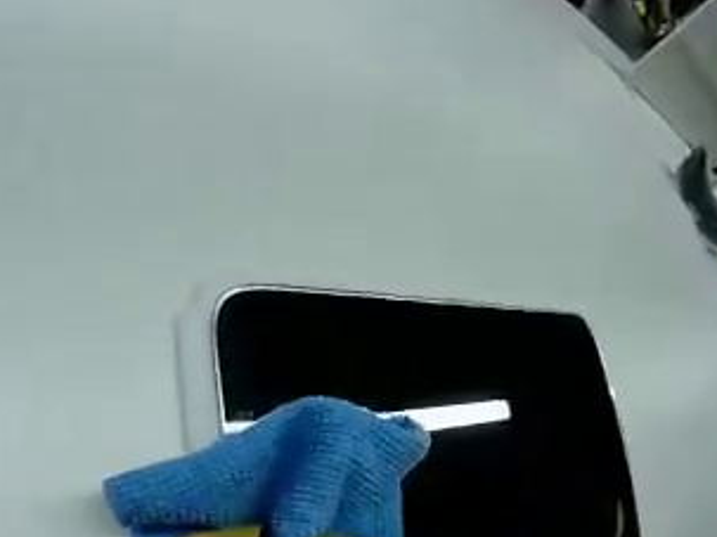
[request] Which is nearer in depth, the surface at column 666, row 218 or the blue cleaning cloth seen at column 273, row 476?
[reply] blue cleaning cloth seen at column 273, row 476
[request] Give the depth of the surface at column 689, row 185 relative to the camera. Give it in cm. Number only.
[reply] 71.5
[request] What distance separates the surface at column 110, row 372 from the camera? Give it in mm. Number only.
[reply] 124
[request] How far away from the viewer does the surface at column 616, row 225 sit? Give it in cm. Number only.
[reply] 41.7
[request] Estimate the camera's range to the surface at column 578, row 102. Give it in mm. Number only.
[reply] 559
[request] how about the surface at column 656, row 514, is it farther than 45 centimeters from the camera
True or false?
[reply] False
